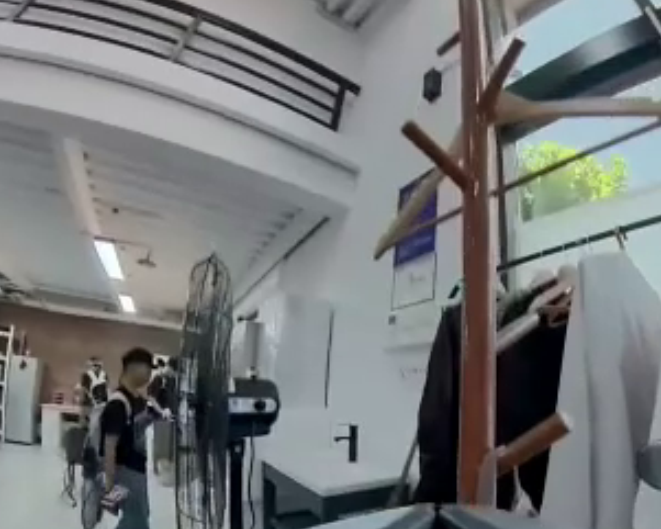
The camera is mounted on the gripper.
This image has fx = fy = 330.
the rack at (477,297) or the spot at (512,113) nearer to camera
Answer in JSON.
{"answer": "rack at (477,297)"}
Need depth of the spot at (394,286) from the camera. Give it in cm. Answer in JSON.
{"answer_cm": 153.7}
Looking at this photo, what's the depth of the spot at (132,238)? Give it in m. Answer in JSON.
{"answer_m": 3.426}
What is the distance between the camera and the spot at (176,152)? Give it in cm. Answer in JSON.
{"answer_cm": 197.9}
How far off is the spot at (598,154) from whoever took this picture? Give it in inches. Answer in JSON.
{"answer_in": 44.1}
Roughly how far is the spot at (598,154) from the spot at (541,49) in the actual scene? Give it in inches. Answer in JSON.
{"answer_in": 35.7}
